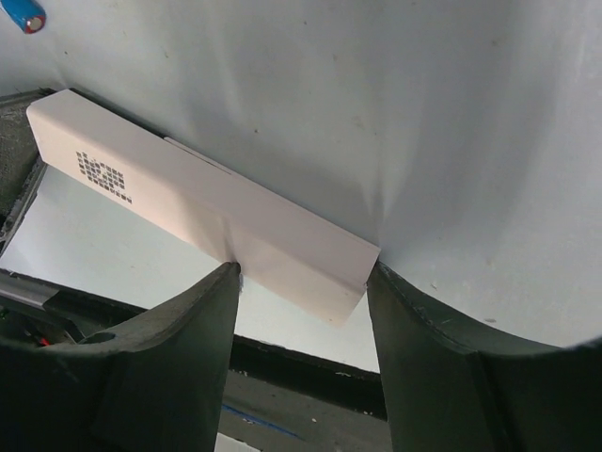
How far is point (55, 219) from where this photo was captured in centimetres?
25.2

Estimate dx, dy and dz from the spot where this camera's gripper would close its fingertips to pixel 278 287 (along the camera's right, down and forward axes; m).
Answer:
(-0.010, 0.007, 0.000)

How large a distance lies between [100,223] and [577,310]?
244 mm

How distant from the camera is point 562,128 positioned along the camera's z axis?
3.64 inches

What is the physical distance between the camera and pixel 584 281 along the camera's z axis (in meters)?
0.113

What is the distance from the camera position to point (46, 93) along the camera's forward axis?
0.165 meters

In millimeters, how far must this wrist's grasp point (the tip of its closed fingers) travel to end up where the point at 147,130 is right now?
91

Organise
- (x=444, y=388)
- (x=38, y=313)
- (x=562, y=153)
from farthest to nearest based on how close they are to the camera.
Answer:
(x=38, y=313) > (x=562, y=153) > (x=444, y=388)

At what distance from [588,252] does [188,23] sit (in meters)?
0.144

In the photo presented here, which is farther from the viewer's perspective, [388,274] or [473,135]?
[388,274]

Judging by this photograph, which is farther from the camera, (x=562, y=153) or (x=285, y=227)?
(x=285, y=227)

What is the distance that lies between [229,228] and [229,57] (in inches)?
2.36

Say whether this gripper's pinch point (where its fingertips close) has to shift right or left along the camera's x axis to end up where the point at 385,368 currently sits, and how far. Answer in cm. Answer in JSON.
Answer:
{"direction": "right", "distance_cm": 2.7}

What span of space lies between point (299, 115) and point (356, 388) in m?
0.170

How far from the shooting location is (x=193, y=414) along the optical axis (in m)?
0.090

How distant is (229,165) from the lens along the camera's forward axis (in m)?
0.150

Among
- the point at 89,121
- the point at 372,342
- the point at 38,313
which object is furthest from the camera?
the point at 38,313

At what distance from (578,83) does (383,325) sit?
3.30 inches

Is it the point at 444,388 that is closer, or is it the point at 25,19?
the point at 444,388

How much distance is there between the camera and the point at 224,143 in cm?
14.5

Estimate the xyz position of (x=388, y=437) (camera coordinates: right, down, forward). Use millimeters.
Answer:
(50, 126, 220)

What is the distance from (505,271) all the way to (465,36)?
7.6 cm

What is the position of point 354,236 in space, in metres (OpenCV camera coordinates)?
(0.019, 0.003, 0.142)

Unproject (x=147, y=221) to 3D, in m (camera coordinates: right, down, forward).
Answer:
(-0.087, -0.004, 0.203)

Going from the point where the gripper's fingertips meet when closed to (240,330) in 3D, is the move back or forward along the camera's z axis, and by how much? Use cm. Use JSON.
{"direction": "forward", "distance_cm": 7.9}

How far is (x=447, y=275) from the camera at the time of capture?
0.135 meters

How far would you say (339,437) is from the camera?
9.76 inches
